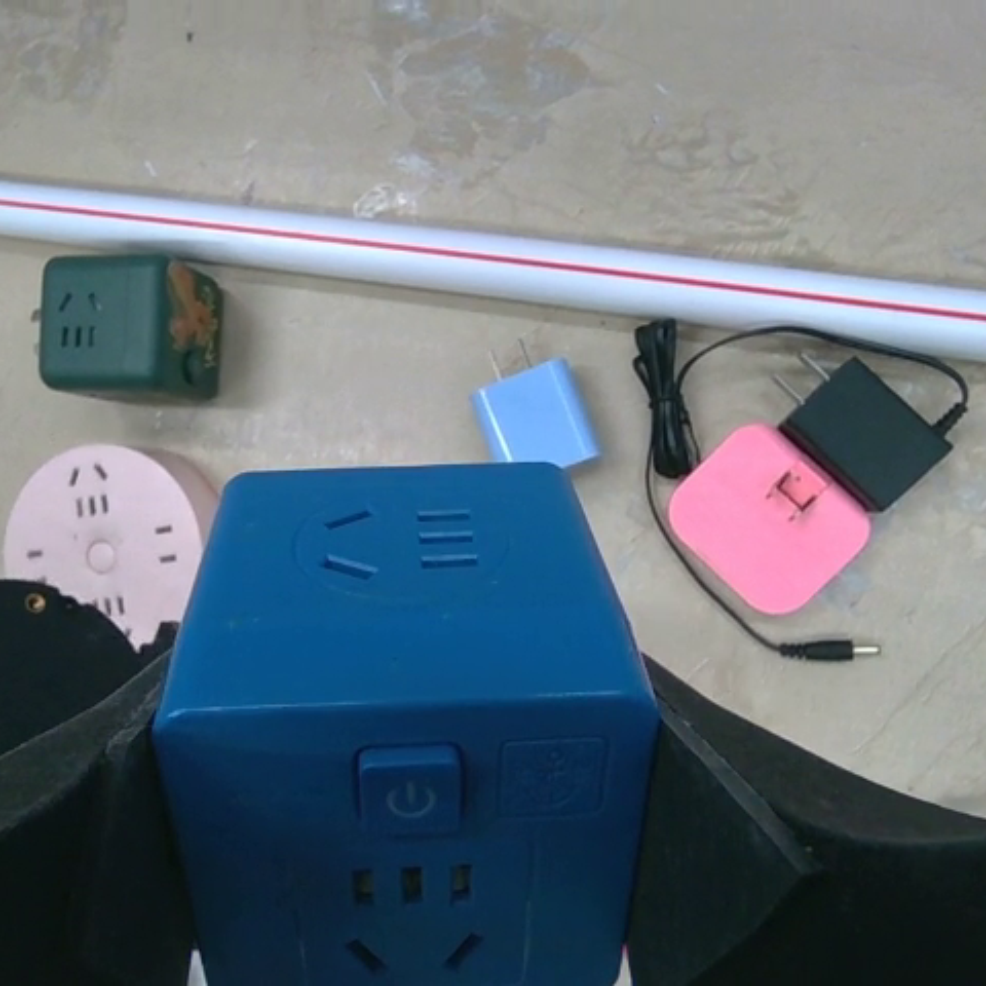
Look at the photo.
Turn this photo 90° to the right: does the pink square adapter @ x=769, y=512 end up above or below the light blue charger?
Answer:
Below.
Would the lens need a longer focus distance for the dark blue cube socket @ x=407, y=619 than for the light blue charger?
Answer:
No.
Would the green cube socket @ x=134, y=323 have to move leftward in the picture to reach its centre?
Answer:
No.
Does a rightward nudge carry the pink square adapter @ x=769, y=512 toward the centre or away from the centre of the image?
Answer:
Away from the centre.
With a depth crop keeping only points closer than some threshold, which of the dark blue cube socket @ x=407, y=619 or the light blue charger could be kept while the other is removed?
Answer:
The dark blue cube socket.
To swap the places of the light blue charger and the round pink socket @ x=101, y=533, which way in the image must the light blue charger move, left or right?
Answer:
Left.
